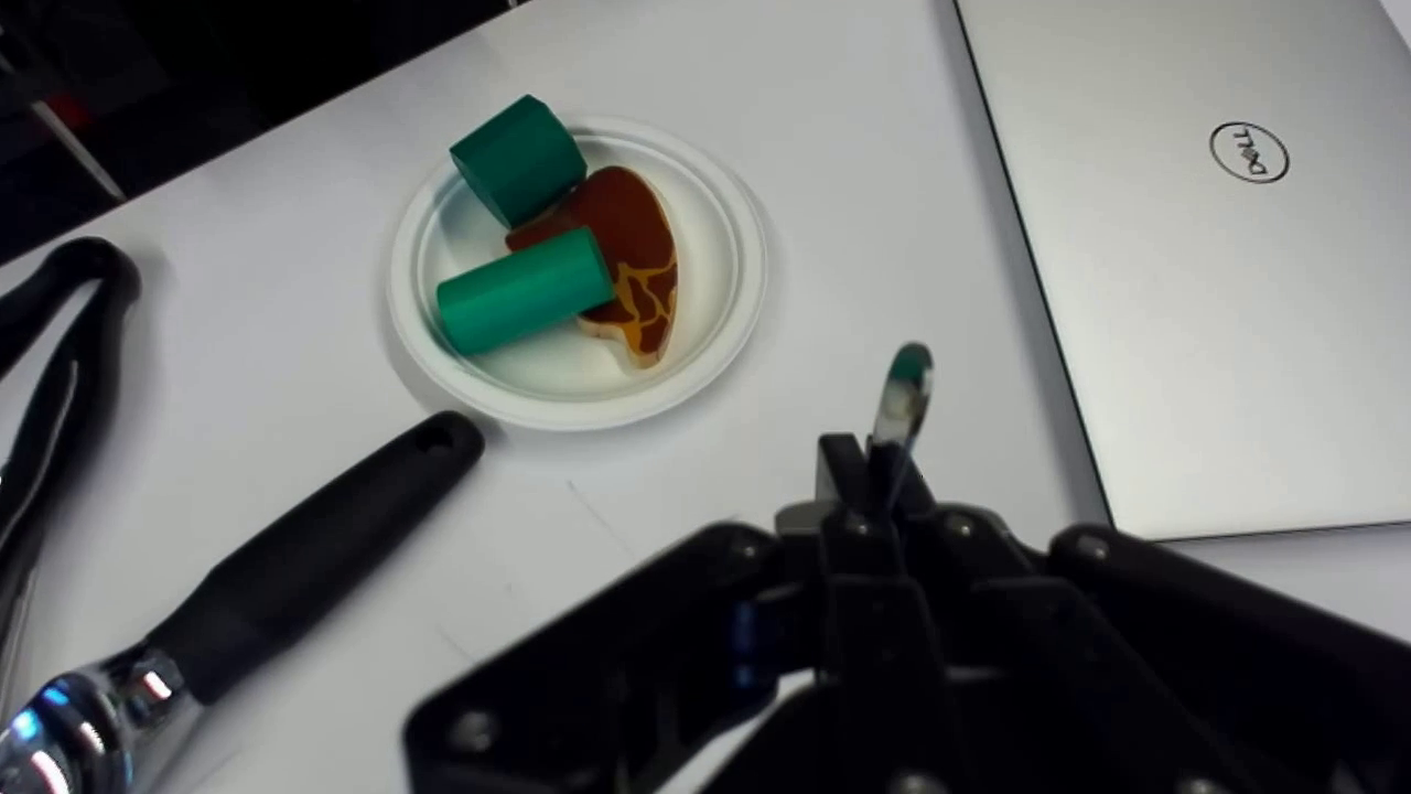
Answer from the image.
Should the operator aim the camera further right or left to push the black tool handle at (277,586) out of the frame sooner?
Right.
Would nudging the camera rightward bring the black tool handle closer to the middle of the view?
No.
